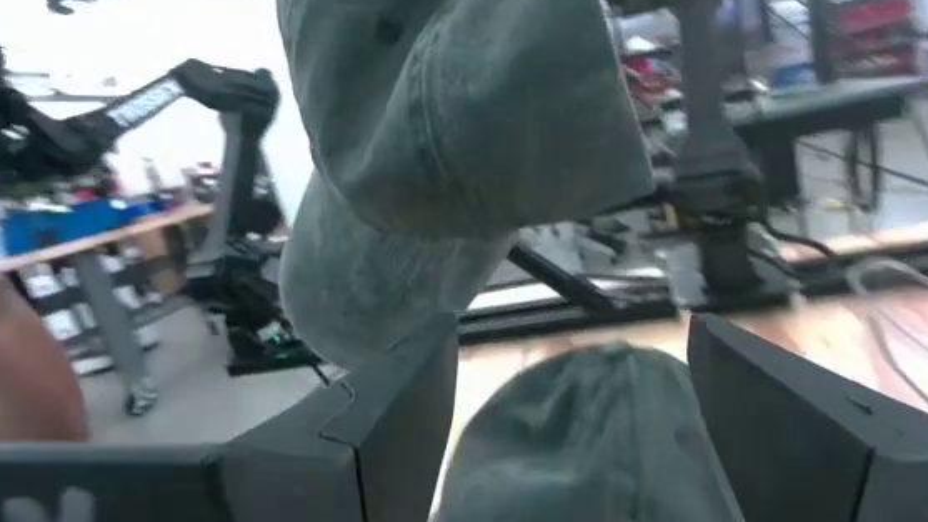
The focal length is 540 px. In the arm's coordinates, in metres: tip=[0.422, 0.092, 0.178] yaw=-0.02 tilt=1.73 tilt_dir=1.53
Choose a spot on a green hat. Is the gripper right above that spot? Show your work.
Green hat: pixel (595, 434)
Spot straight below the gripper: below the image
Offset right in the image ≈ 0.005 m
Offset up in the image ≈ 0.134 m
Image right, in the arm's axes = (cos(yaw), sin(yaw)) = (cos(-0.02), sin(-0.02)) = (1.000, -0.020)
Image up, in the arm's axes = (-sin(yaw), cos(yaw)) = (0.020, 1.000)
Move = offset right * image right + offset up * image up = 0.005 * (1.000, -0.020) + 0.134 * (0.020, 1.000) = (0.008, 0.134) m
Target = tip + move = (0.422, 0.092) + (0.008, 0.134) = (0.430, 0.226) m
Distance to move = sqrt(0.008^2 + 0.134^2) = 0.134 m
Lined up (within 0.02 m)? 0.134 >= 0.02, so no
